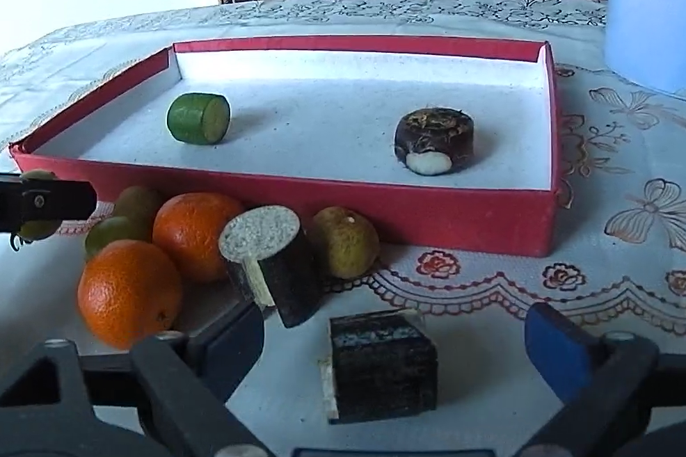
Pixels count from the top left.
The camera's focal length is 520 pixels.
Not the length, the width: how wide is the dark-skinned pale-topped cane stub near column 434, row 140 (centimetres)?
Maybe 4.1 centimetres.
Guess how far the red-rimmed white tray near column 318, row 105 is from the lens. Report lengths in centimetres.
Close to 35.8 centimetres.
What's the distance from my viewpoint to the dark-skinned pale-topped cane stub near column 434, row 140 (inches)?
10.2 inches from the camera.
